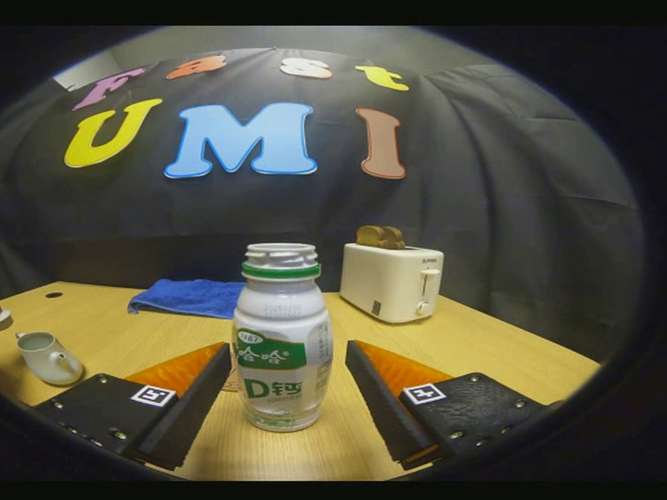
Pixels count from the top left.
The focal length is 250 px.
The spot at pixel column 267, row 129 further away than the spot at pixel column 147, row 299? Return a boolean. -> true
What's the depth to the spot at pixel column 124, row 120? Reply in plain English. -> From where the picture was taken, the spot at pixel column 124, row 120 is about 386 mm away.
Judging from the image, how far is the spot at pixel column 270, row 268 from the spot at pixel column 147, row 299? Reply in plain English. -> The real-world distance between the spot at pixel column 270, row 268 and the spot at pixel column 147, row 299 is approximately 385 mm.
I want to know how far the spot at pixel column 337, row 200 is from the camera. Reply in plain English. -> The spot at pixel column 337, row 200 is at a depth of 586 mm.
If I'm looking through this camera, how far away is the spot at pixel column 167, row 380? Reply in plain English. -> The spot at pixel column 167, row 380 is at a depth of 73 mm.
